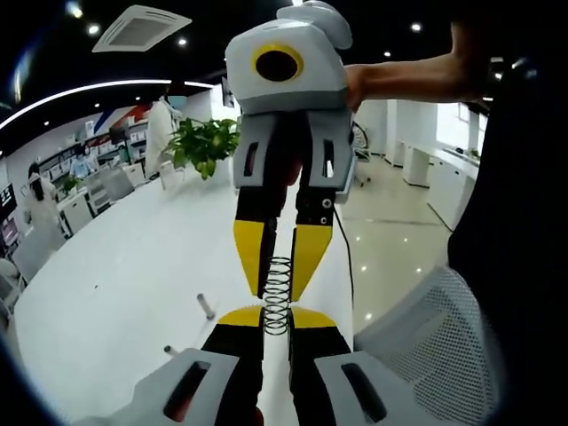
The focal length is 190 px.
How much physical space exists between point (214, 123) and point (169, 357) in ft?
2.519

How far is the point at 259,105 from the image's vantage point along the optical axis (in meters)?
0.114

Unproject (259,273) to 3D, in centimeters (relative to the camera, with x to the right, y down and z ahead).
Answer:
(-1.2, 3.1, 10.8)

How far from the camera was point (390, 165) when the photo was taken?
13.079 ft

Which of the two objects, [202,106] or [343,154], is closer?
[343,154]

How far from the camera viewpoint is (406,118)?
3142 mm

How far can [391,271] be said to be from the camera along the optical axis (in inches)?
52.20

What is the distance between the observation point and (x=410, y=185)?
2.875 metres

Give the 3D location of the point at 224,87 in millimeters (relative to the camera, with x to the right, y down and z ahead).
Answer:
(-597, -1450, 1596)

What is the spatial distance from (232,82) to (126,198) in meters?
1.174

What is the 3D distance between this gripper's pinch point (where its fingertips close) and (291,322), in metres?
0.030

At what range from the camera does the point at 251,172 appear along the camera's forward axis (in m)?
0.122

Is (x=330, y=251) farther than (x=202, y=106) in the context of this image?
No

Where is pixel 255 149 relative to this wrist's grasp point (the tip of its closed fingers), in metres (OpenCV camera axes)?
(-0.020, -0.109, 0.008)

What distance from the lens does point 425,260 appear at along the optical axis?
1.338m

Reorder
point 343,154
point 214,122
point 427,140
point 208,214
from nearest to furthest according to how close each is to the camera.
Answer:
point 343,154 < point 208,214 < point 214,122 < point 427,140

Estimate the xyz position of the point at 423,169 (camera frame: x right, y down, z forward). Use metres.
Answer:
(2.622, -0.944, 2.564)

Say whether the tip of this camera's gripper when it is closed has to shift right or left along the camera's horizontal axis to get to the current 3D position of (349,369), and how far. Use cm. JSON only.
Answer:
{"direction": "right", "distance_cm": 2.2}

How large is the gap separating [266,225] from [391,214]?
7.964 ft

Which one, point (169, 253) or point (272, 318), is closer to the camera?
point (272, 318)

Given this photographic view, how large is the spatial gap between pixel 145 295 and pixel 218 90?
20.995 ft

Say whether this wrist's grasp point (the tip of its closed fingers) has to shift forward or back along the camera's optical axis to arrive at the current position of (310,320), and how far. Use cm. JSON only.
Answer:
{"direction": "back", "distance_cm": 3.1}

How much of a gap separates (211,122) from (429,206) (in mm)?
2940

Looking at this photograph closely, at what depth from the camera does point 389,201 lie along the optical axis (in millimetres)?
2385

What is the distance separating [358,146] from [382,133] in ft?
9.001

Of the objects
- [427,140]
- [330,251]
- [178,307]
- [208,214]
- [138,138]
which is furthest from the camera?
[138,138]

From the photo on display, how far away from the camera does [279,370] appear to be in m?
0.193
